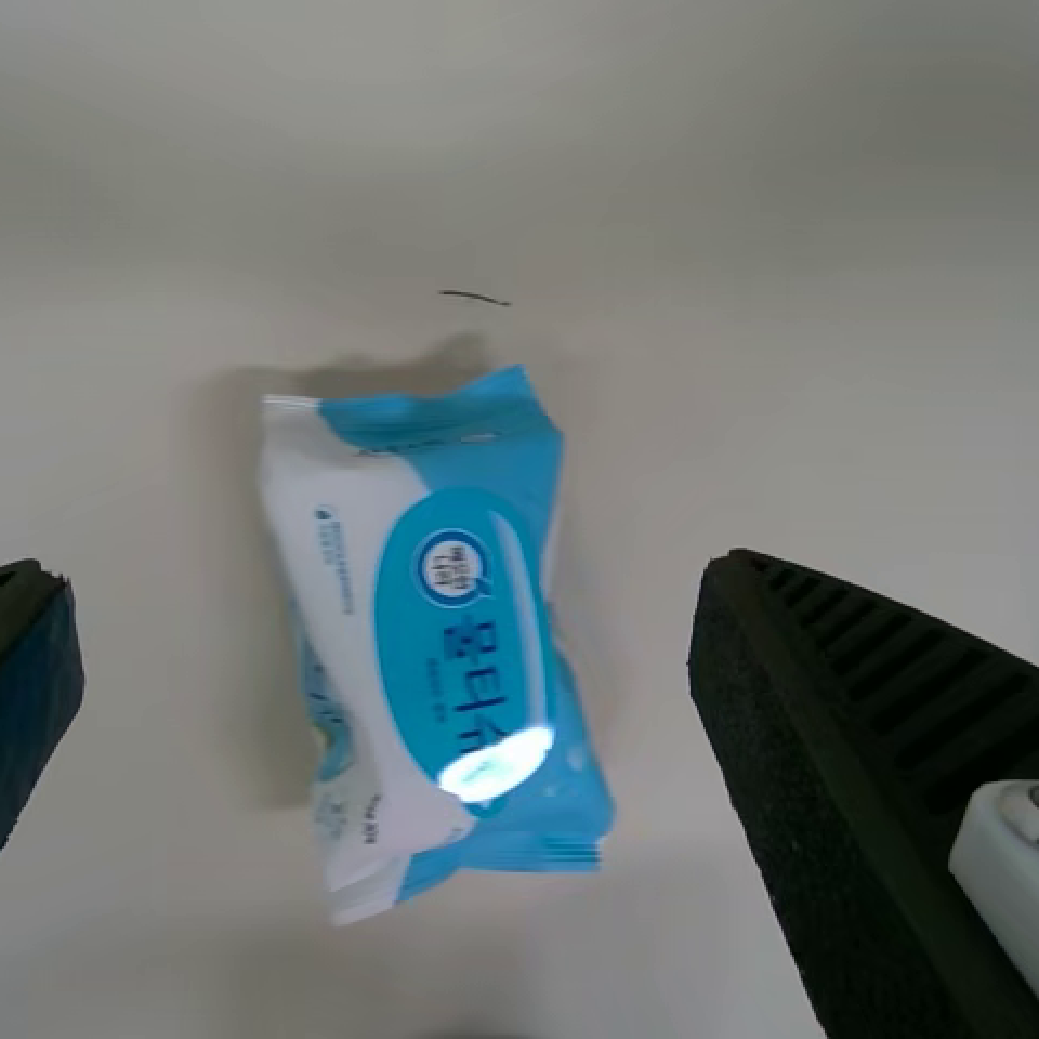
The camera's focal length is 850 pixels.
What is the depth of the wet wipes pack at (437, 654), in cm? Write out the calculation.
Physical span ≈ 13.2 cm
Endpoints: (402, 396), (466, 866)
Apparent span = √((466 - 402)² + (866 - 396)²) = 474 px
Depth = focal length · physical span / apparent span = 850 · 13.2 / 474 = 23.7 cm
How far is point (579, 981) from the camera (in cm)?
28.1
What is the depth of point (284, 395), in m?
0.252
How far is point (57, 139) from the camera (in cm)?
23.5
